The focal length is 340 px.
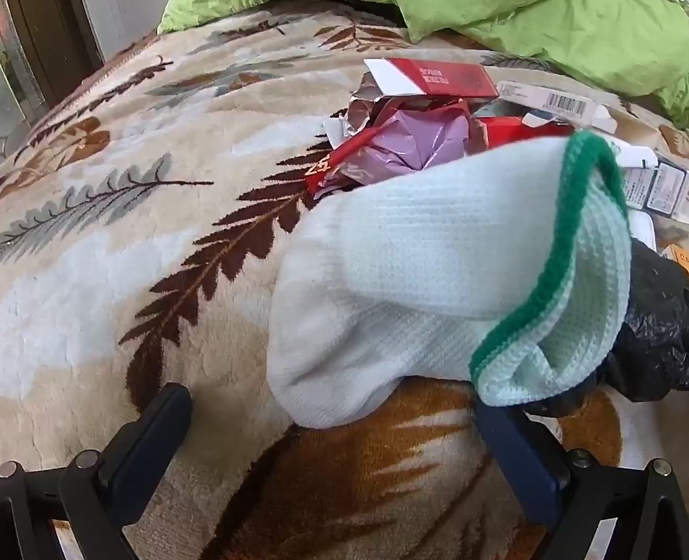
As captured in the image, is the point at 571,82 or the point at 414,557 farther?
the point at 571,82

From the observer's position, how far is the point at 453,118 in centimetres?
13.0

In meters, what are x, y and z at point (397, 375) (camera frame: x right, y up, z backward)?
(0.013, -0.023, -0.078)

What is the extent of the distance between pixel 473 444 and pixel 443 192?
0.08 m

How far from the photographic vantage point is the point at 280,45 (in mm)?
309

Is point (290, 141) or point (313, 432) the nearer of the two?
point (313, 432)

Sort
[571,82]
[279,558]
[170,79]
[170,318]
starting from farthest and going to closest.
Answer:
[571,82], [170,79], [170,318], [279,558]

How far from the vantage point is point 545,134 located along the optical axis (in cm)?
13.1

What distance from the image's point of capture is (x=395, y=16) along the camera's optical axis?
356mm

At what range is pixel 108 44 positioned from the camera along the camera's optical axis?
0.59 meters

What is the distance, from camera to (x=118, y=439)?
0.218ft

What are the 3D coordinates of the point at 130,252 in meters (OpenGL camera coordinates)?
(-0.104, 0.014, -0.139)

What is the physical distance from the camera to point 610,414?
9.5 centimetres

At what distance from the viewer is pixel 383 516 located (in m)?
0.08

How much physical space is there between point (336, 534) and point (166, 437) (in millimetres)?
57

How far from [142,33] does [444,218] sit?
1100 mm

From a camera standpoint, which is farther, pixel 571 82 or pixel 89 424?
pixel 571 82

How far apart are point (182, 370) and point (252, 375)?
2.7 centimetres

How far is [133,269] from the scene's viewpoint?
133 millimetres

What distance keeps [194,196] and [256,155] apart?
4.4 centimetres

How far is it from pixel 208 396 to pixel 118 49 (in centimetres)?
107.1

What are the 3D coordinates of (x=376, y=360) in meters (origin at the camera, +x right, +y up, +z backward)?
(0.007, -0.019, -0.076)

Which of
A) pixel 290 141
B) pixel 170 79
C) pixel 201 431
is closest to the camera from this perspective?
pixel 201 431
